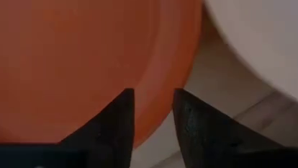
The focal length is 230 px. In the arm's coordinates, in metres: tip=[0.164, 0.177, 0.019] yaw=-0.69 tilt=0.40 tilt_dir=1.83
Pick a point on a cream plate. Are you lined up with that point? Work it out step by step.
Cream plate: at (286, 8)
Where the gripper would land: (165, 93)
Error right in the image: about 0.055 m
Error up in the image: about 0.043 m
Image right, in the arm's axes = (cos(yaw), sin(yaw)) = (cos(-0.69), sin(-0.69)) = (0.771, -0.637)
Image up, in the arm's axes = (-sin(yaw), cos(yaw)) = (0.637, 0.771)
Move = error right * image right + error up * image up = 0.055 * (0.771, -0.637) + 0.043 * (0.637, 0.771) = (0.070, -0.002) m
Target = tip + move = (0.164, 0.177) + (0.070, -0.002) = (0.234, 0.175) m
Length of the move = sqrt(0.070^2 + (-0.002)^2) = 0.070 m
Lined up (within 0.02 m)? 0.070 >= 0.02, so no
